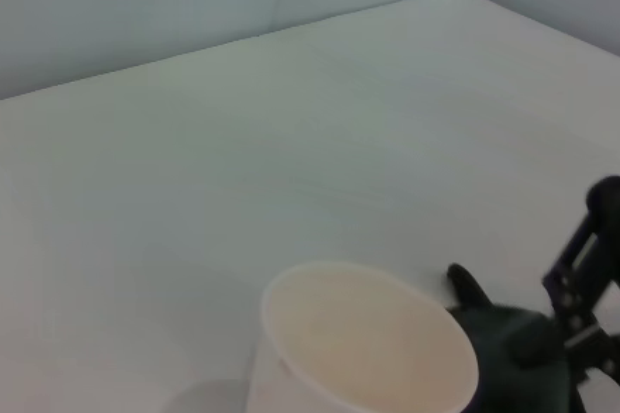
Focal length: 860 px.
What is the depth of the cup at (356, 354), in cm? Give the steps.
True size ≈ 7.4 cm
Opposite edges: (255, 354), (474, 354)
Size in pixels = 474 - 255 = 219 px
Depth = focal length × true size / size in pixels = 860 × 7.4 / 219 = 29.1 cm
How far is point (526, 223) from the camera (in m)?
0.543
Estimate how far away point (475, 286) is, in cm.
45.9
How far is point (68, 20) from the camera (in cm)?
55.4
